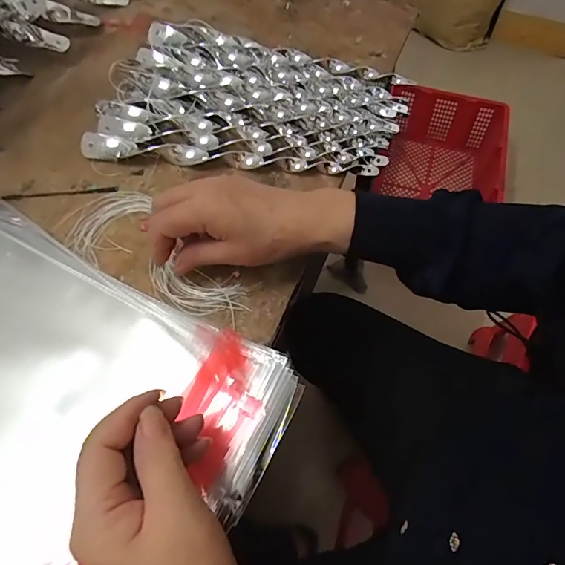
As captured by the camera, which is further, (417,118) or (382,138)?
(417,118)

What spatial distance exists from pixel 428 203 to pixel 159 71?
12.43 inches

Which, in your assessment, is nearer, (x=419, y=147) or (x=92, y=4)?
(x=92, y=4)

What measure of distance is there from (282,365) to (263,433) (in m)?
0.050

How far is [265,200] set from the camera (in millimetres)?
329

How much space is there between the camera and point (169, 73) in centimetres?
46.0

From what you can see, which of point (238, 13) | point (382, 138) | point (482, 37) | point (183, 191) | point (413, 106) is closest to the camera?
point (183, 191)

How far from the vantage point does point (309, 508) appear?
2.963 ft

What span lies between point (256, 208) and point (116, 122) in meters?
0.230

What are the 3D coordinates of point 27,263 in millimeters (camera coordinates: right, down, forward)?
(-207, -16, 381)

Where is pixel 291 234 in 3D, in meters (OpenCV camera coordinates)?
(0.008, -0.036, 0.324)

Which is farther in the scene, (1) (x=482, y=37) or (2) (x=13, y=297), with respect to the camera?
(1) (x=482, y=37)

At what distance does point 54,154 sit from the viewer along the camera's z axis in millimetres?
458

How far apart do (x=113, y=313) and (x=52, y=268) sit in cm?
7.1

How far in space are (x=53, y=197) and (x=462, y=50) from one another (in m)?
1.752

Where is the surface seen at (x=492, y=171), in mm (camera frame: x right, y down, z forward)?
(694, -367, 1333)

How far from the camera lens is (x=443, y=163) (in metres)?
1.378

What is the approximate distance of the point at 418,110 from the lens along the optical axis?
1.312 meters

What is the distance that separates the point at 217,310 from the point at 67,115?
29.0cm

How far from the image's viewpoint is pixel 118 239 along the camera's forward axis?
40.7cm

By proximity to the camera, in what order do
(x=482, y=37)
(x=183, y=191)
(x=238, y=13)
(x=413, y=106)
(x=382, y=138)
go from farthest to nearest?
(x=482, y=37) > (x=413, y=106) > (x=238, y=13) > (x=382, y=138) > (x=183, y=191)

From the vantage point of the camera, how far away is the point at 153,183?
43.6 centimetres

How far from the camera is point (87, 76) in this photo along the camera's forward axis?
1.668ft
